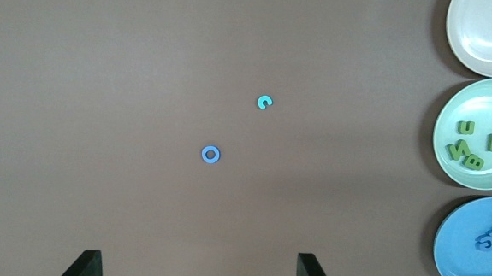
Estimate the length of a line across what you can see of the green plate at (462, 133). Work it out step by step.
Actual size ≈ 17.2 cm
Edge pixels: (462, 90), (462, 184)
Size in pixels = 184 - 90 = 94 px
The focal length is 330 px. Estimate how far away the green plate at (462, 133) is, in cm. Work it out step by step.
Distance = focal length * actual size / size in pixels = 330 * 17.2 / 94 = 60.4 cm
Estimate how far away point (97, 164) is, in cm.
63.2
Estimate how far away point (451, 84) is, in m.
0.59
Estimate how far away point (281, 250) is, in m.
0.65
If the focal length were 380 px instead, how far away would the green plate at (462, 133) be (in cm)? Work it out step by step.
Distance = focal length * actual size / size in pixels = 380 * 17.2 / 94 = 69.5 cm
